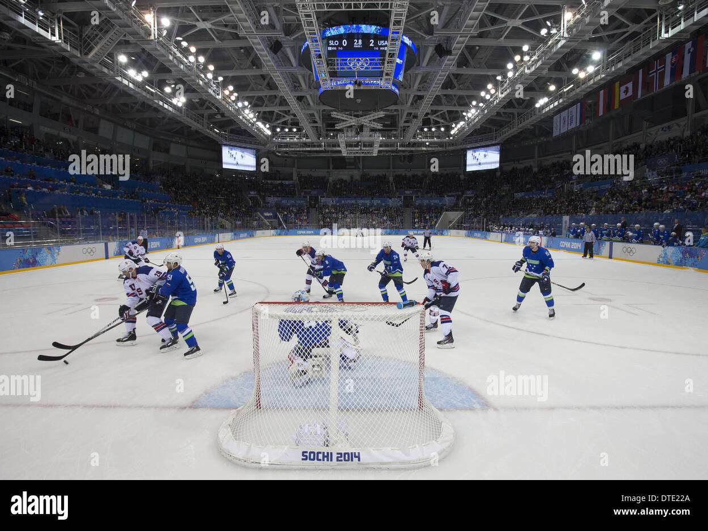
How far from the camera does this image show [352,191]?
157 ft

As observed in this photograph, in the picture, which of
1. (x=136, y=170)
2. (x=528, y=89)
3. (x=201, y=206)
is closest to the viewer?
(x=528, y=89)

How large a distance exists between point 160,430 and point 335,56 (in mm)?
16817

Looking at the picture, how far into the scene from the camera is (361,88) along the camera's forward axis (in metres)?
19.2

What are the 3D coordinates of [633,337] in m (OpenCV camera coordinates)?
(4.34, 1.11, 5.80)

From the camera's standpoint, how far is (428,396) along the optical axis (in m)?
3.78

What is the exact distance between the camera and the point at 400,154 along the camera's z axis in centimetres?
4713

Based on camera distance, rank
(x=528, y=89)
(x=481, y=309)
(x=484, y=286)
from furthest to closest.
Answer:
(x=528, y=89) > (x=484, y=286) > (x=481, y=309)

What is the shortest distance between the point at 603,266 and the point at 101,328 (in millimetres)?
16299

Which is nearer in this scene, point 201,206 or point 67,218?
point 67,218

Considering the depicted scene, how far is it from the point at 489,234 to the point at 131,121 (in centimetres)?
3255

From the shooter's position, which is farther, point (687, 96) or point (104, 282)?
point (687, 96)

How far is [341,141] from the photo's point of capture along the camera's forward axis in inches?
1274

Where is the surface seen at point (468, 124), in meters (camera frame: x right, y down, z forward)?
(8.82, -10.85, 28.59)

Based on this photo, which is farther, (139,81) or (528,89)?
(528,89)

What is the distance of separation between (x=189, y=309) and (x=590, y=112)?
3350 cm

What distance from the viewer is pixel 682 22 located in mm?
13796

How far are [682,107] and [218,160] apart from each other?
4185cm

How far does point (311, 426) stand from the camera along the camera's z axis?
2.98 m

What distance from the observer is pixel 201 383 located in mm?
4065

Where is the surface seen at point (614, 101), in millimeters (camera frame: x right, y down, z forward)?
(14507, -9114, 20789)

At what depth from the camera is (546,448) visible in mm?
2879

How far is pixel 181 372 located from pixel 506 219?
103 feet
